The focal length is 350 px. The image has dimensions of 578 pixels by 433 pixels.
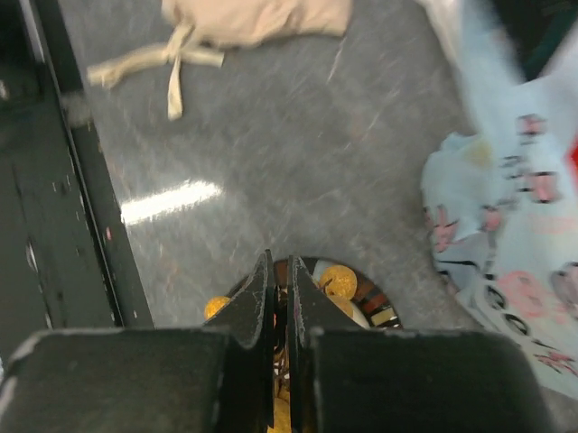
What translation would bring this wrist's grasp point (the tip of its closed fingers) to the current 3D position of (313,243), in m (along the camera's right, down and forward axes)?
(0.033, 0.010, 0.267)

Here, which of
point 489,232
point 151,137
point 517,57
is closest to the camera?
point 517,57

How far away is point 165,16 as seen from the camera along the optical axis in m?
0.443

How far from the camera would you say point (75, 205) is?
1.285ft

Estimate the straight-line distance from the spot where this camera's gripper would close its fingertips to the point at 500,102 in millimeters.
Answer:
177

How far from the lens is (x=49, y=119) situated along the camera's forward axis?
404 mm

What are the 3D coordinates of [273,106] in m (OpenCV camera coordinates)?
(-0.018, -0.138, 0.439)

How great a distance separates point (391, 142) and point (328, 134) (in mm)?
82

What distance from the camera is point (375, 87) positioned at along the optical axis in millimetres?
461

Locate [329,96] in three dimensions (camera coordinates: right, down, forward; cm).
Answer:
(5.4, -15.4, 45.1)

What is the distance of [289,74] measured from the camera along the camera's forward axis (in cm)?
44.9

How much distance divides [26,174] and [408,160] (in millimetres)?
450

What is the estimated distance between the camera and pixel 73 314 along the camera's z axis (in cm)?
37.1

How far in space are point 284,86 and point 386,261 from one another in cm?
25.2

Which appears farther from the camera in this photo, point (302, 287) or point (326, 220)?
point (326, 220)

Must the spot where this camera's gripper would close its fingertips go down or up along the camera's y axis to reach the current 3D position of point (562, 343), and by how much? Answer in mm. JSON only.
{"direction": "down", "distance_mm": 70}

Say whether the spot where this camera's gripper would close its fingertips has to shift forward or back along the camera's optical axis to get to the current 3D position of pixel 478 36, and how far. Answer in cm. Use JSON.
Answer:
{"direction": "forward", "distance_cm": 4.7}

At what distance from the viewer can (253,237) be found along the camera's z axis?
0.409 metres

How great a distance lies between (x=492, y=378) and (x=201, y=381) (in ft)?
0.085

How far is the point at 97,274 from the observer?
38.2cm

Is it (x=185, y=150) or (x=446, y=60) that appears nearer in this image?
(x=185, y=150)

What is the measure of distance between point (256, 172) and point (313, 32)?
20.7 centimetres

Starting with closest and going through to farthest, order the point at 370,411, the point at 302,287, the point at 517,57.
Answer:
the point at 370,411 < the point at 302,287 < the point at 517,57

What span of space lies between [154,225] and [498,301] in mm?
349

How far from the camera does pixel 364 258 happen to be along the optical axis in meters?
0.420

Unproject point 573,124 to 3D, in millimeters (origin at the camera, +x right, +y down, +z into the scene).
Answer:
(169, -55, 205)
